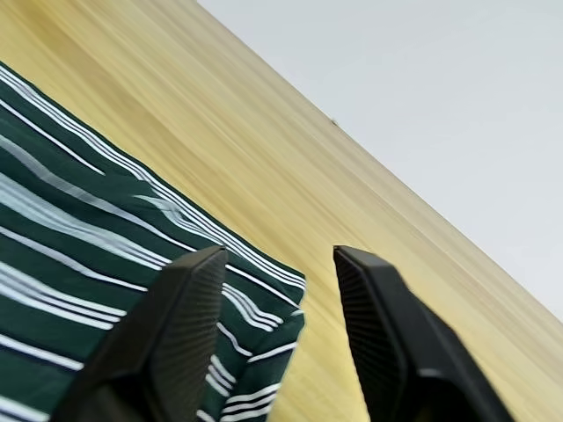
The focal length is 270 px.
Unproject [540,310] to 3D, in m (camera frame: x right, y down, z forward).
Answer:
(0.454, 0.147, 0.465)

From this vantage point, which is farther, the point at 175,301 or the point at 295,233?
the point at 295,233

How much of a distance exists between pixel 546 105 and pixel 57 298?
1.913 ft

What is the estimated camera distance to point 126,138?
0.216 metres

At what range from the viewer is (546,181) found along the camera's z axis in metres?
0.406

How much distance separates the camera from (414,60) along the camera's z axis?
420 millimetres

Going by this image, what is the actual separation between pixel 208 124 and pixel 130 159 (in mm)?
120

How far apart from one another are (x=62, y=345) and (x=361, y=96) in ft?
1.680

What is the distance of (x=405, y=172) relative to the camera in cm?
49.6

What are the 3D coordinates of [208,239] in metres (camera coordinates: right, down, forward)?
(-0.054, 0.009, 0.191)

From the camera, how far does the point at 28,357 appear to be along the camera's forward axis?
0.109 metres

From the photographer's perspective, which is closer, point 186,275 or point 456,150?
point 186,275

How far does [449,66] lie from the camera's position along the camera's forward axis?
40.4 cm

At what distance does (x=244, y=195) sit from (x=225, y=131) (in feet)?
0.324

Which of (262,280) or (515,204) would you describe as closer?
(262,280)

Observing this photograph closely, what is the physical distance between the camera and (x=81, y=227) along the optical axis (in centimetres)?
15.0

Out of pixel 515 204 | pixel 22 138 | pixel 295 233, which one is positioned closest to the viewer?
pixel 22 138

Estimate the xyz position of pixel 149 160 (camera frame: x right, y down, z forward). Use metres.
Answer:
(-0.107, -0.054, 0.215)

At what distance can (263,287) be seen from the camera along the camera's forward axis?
0.192 metres

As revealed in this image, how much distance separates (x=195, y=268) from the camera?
74 millimetres

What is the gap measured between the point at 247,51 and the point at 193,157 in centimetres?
39.3

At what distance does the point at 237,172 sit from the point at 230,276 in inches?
4.94

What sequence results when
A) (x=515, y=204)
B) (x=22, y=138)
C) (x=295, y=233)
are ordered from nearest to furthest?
(x=22, y=138) < (x=295, y=233) < (x=515, y=204)
